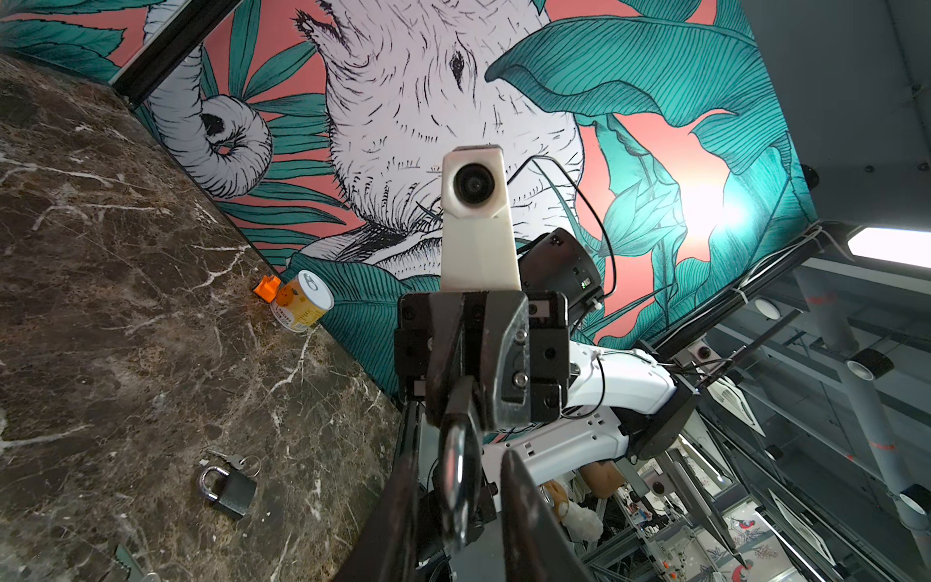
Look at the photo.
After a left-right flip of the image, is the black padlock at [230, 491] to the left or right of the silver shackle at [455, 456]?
right
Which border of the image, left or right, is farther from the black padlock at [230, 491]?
right
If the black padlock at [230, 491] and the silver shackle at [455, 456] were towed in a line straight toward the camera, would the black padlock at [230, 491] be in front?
no
